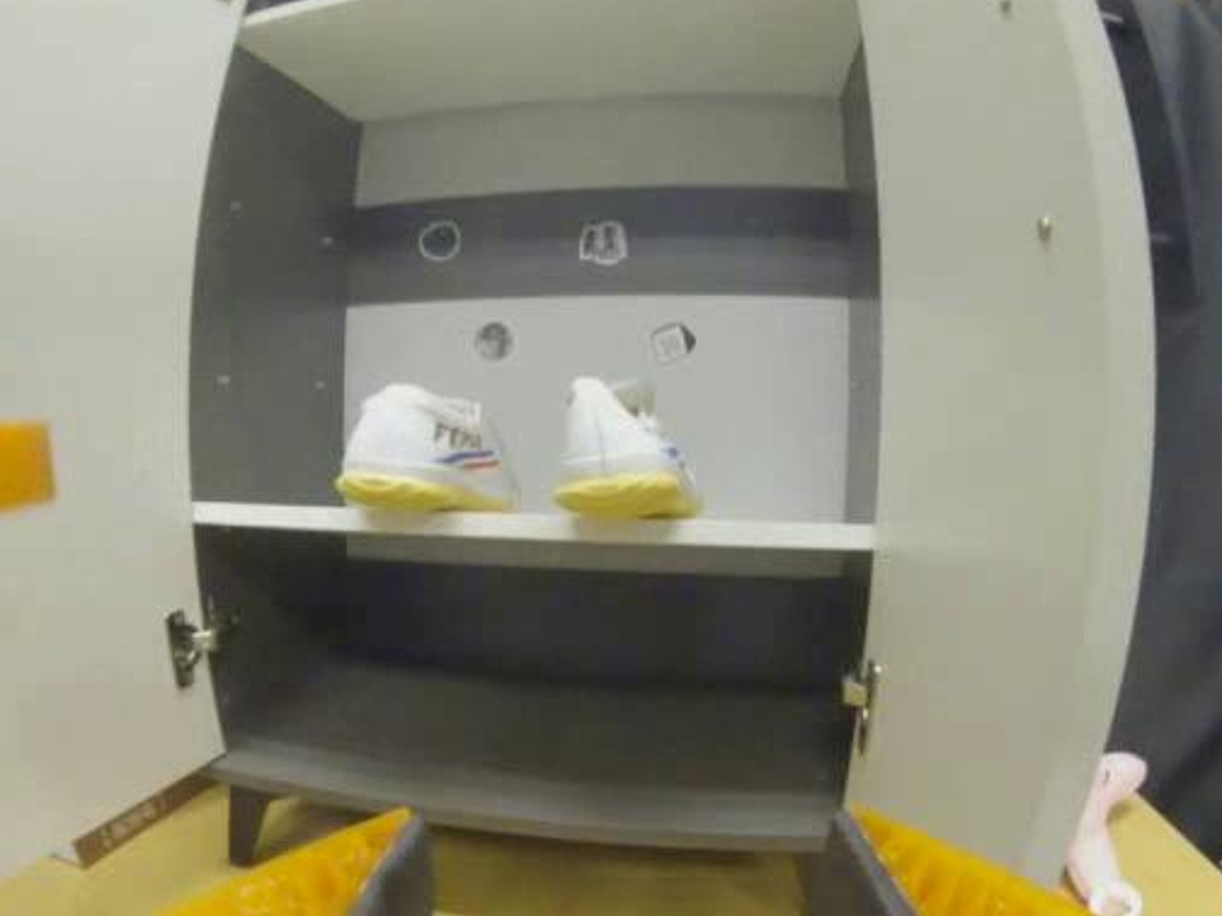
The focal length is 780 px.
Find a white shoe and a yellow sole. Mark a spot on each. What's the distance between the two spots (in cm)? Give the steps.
White shoe: at (418, 464), depth ≈ 42.2 cm
Yellow sole: at (646, 493), depth ≈ 39.9 cm
Difference in the image plane ≈ 12.8 cm
Depth difference = 42.2 − 39.9 = 2.3 cm
Total distance = √(difference in the image plane² + depth difference²) = √(12.8² + 2.3²) = 13.0 cm
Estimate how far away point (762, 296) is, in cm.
67.7
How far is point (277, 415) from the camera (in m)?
0.623
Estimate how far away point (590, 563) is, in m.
0.707
